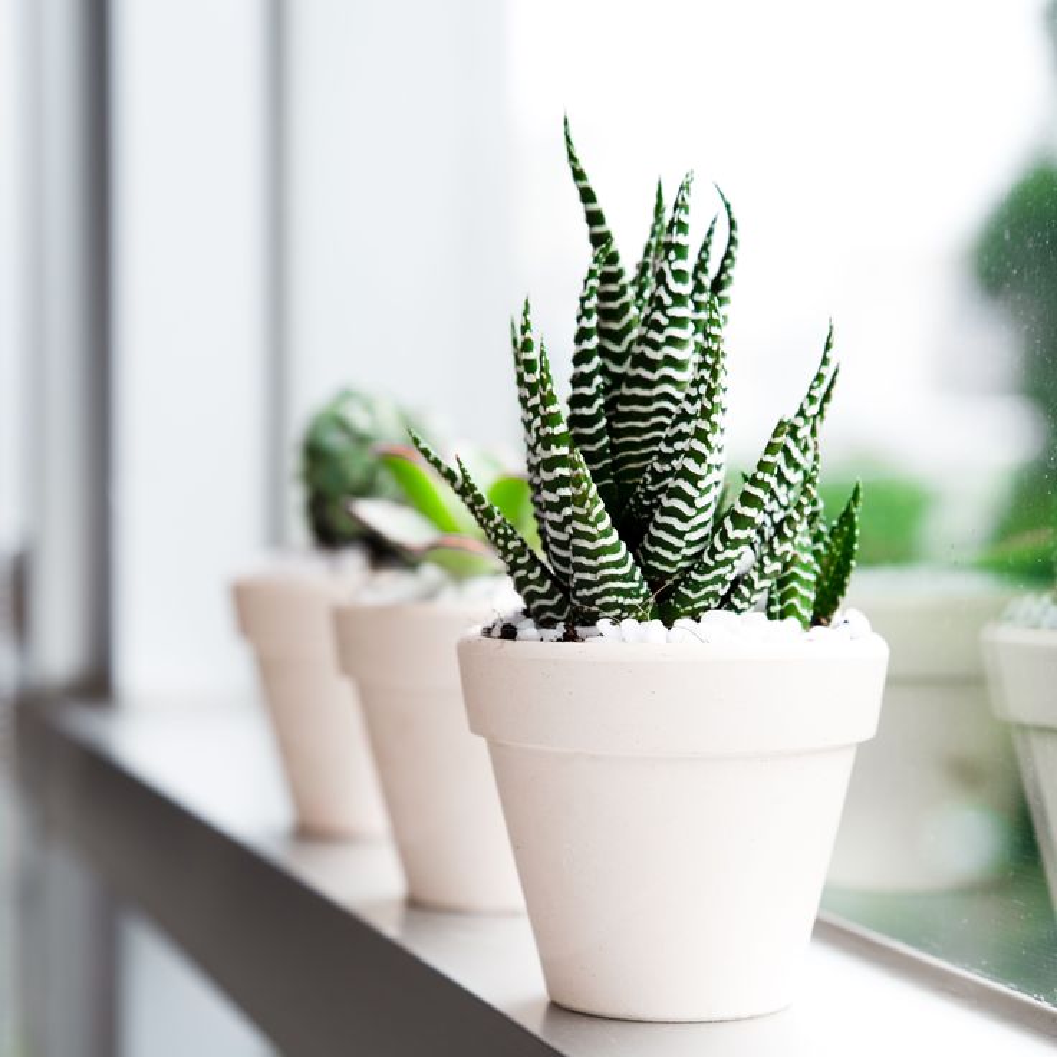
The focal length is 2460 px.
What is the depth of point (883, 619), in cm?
54.8
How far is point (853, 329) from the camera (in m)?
0.613
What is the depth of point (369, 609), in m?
0.590
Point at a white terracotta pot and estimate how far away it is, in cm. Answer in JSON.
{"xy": [672, 810], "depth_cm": 45.6}
